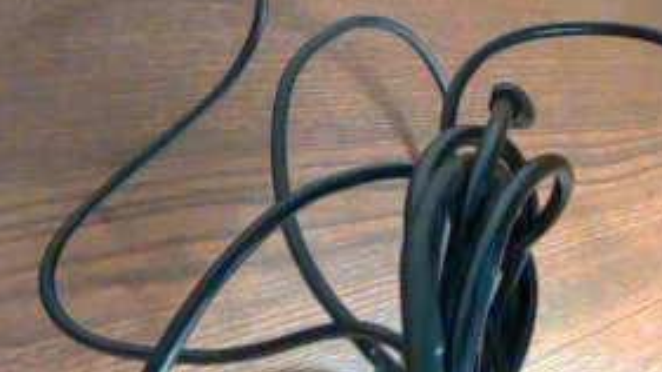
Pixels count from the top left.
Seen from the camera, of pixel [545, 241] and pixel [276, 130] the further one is pixel [545, 241].
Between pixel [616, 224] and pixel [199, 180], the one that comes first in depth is pixel [199, 180].
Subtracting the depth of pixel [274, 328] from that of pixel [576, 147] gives 126 mm.
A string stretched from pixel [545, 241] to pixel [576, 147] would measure 63 mm.
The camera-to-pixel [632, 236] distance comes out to 403 mm.
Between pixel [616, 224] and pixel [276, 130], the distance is 211 mm.
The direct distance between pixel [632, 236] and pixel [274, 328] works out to 232 mm.
